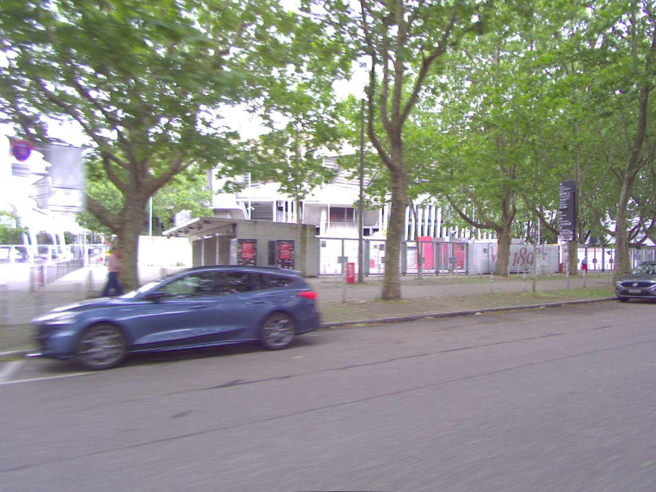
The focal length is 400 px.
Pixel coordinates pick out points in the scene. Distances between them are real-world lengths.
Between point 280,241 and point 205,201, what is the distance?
2413 inches

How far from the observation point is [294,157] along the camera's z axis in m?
20.0

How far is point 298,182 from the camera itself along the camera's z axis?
2401 cm

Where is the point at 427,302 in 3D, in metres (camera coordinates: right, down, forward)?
(3.07, 1.69, 12.40)

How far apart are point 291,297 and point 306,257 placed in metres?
18.6

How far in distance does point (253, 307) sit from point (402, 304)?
6.25 meters

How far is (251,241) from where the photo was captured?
75.1ft

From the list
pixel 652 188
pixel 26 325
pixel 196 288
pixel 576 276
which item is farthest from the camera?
pixel 652 188

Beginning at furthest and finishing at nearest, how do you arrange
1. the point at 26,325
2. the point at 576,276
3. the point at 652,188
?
the point at 652,188
the point at 576,276
the point at 26,325

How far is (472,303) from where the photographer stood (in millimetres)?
12700

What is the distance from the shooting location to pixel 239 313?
270 inches

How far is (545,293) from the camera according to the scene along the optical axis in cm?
1602

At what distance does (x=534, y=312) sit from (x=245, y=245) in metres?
15.6

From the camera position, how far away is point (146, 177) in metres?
17.2

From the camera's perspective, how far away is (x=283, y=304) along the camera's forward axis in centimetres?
727

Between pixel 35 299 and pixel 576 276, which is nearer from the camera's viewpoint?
pixel 35 299

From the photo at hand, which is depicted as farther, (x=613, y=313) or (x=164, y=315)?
(x=613, y=313)

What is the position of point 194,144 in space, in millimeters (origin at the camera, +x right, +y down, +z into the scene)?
(-3211, -2356, 9867)

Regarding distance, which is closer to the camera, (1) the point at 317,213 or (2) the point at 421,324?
(2) the point at 421,324

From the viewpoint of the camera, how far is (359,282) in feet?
61.7

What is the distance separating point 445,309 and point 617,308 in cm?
515

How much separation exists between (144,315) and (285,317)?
7.48 ft

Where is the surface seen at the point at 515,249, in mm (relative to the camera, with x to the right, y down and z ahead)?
(16899, 270, 35841)
